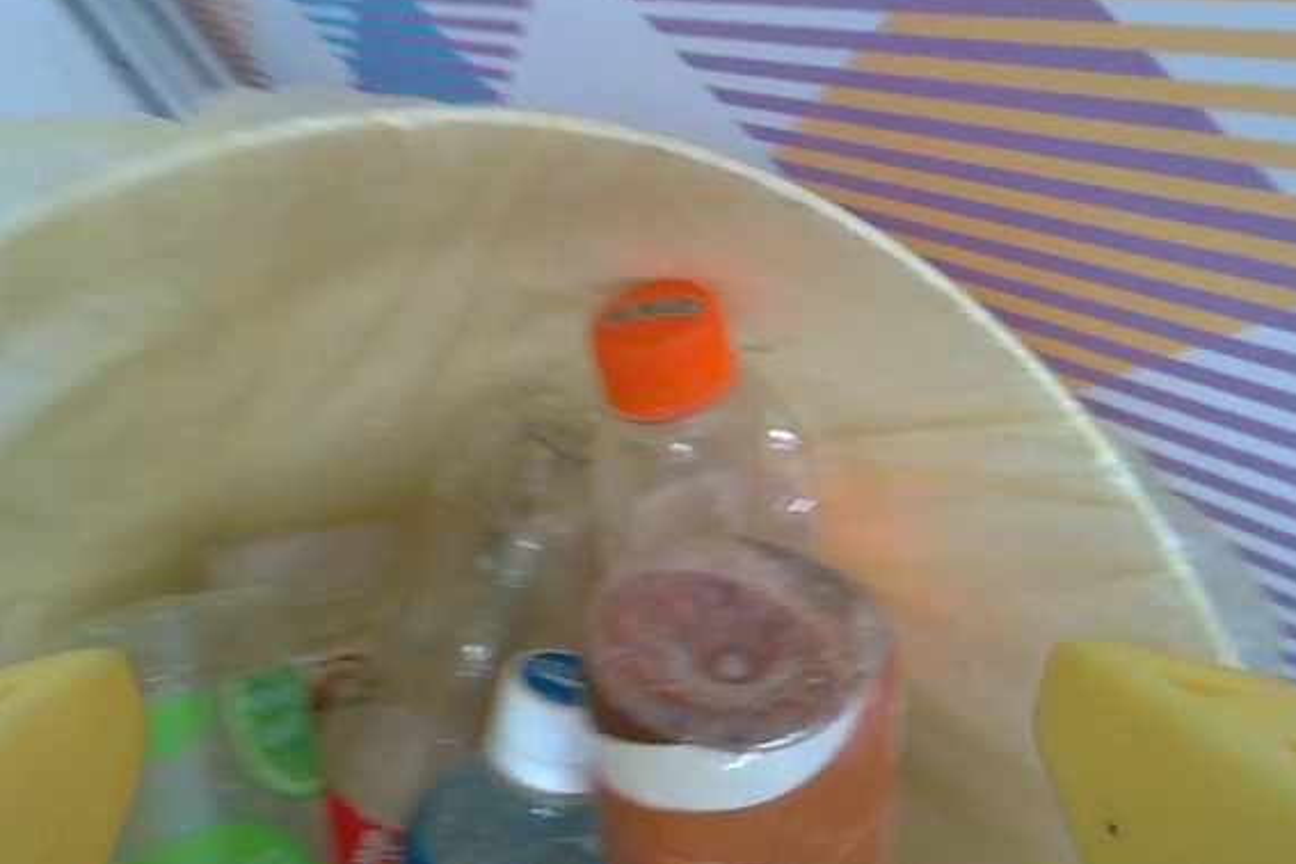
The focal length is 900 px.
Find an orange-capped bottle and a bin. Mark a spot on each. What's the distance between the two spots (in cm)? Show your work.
Orange-capped bottle: pixel (702, 451), depth ≈ 20.8 cm
Bin: pixel (142, 337), depth ≈ 17.8 cm
Gap in the image plane ≈ 11.8 cm
Depth gap = 20.8 - 17.8 = 3.0 cm
Straight-line distance = √(gap in the image plane² + depth gap²) = √(11.8² + 3.0²) = 12.2 cm
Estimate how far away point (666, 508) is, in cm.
21.1
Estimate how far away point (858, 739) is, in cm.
15.0
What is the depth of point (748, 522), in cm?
21.2
